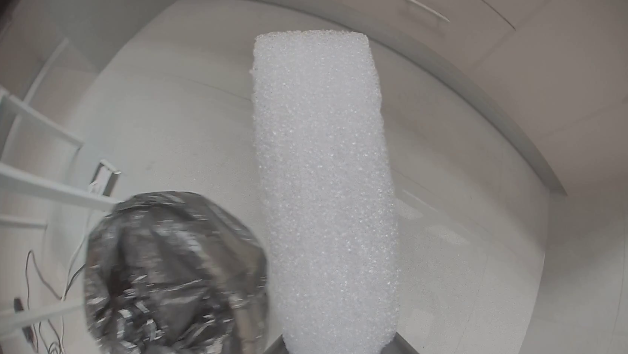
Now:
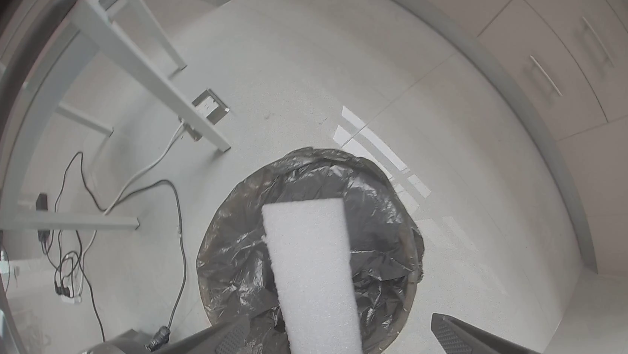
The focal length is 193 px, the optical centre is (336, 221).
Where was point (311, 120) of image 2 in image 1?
[187, 154]
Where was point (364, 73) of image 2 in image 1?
[229, 85]
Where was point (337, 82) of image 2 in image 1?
[204, 105]
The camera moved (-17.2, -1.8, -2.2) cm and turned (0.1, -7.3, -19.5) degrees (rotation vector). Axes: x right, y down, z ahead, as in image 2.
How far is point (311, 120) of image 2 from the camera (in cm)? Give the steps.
Match in image 1: (187, 154)
Lens distortion: too large to triangulate
Depth by eye: about 43.6 cm
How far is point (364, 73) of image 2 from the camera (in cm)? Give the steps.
Match in image 1: (229, 85)
Lens distortion: too large to triangulate
Depth by eye: about 45.6 cm
